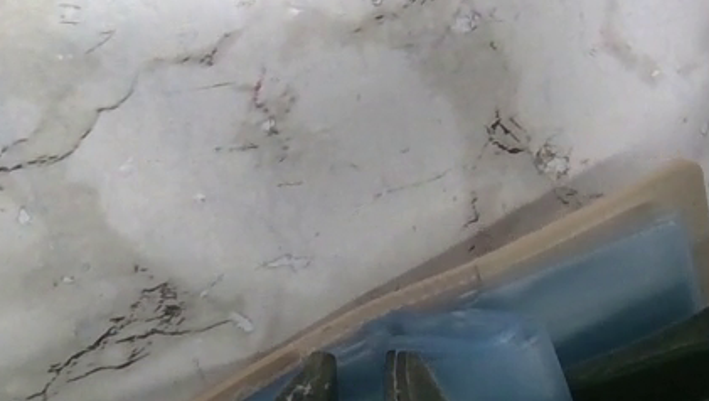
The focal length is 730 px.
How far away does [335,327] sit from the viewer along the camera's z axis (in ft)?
0.534

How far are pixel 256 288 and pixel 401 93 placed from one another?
2.08 inches

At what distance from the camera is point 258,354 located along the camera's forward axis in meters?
0.154

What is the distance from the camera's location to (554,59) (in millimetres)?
182

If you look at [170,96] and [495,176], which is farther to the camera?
[495,176]

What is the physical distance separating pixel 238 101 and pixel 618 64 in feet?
0.344

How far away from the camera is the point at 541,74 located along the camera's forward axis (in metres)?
0.181

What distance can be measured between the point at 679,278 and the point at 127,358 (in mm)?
117

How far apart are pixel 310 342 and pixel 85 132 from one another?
0.063m

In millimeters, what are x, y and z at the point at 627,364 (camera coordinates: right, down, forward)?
(54, 32, 138)

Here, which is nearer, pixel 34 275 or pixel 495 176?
pixel 34 275

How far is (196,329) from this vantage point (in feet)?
0.483

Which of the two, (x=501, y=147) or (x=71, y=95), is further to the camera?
(x=501, y=147)

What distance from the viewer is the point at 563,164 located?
188mm

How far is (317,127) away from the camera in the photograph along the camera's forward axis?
154mm

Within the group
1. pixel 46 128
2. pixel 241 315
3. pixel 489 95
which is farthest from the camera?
pixel 489 95

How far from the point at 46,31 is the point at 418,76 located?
0.245ft

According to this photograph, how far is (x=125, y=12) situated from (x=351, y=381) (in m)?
0.083

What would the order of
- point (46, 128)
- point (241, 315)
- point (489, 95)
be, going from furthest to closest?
point (489, 95), point (241, 315), point (46, 128)

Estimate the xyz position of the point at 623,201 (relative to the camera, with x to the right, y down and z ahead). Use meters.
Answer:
(0.074, 0.000, 0.197)

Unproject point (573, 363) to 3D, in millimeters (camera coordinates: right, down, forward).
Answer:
(48, 36, 155)

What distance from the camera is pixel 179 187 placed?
0.466ft

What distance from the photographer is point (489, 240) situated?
0.180m
